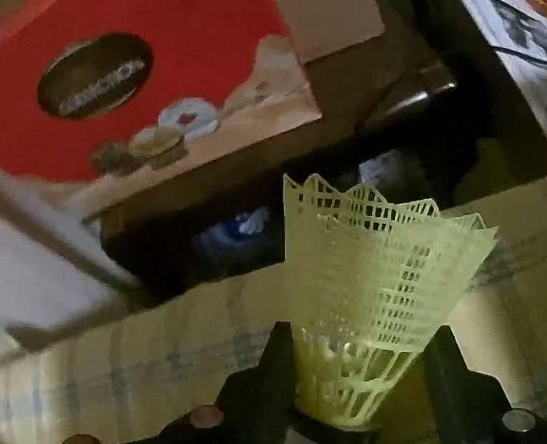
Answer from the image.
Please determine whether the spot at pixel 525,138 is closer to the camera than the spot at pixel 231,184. yes
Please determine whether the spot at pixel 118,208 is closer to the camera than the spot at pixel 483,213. no
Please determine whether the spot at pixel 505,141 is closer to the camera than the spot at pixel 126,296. yes
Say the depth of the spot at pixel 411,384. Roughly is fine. around 12 cm
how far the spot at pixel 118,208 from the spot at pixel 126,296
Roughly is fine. around 10 cm
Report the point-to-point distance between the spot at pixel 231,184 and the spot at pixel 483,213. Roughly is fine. around 33 cm
